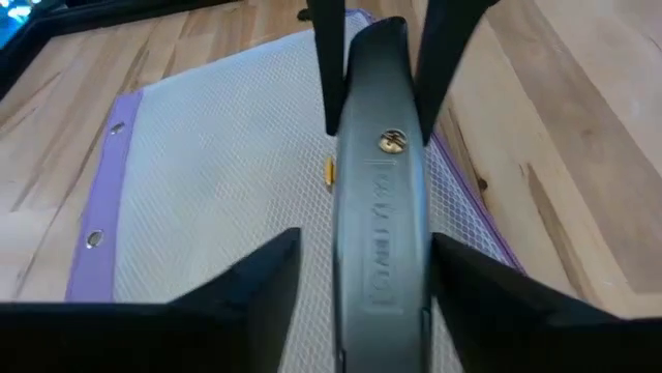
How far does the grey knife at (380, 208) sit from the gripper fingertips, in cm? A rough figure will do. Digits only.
2

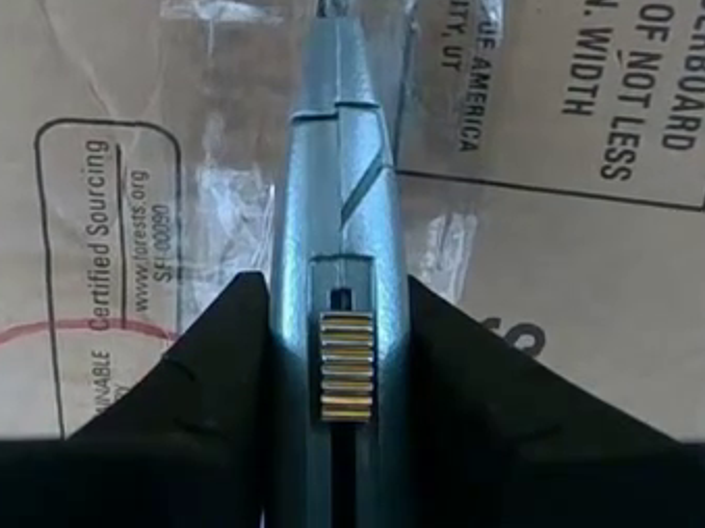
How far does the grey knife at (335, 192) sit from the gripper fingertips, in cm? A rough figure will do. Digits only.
3

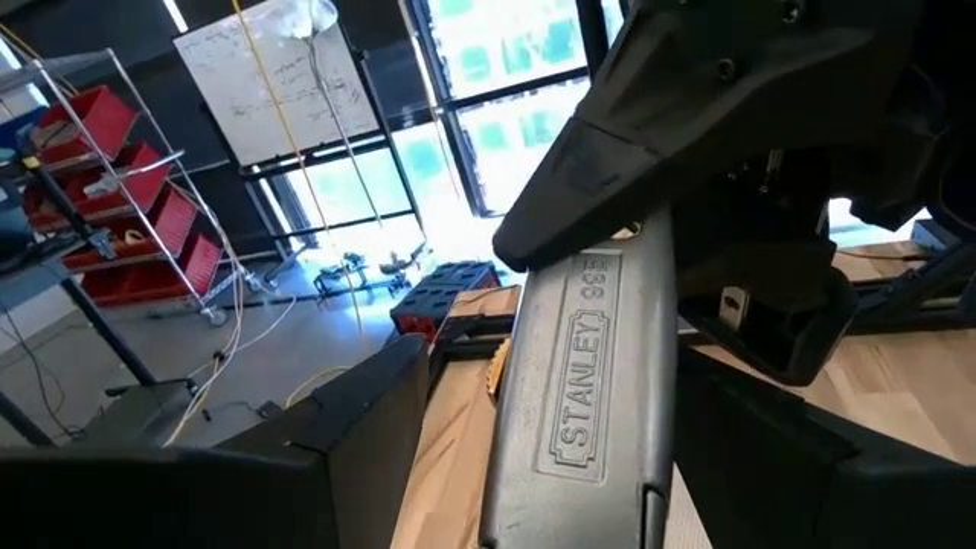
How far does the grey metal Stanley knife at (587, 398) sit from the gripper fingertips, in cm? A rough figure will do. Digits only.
3

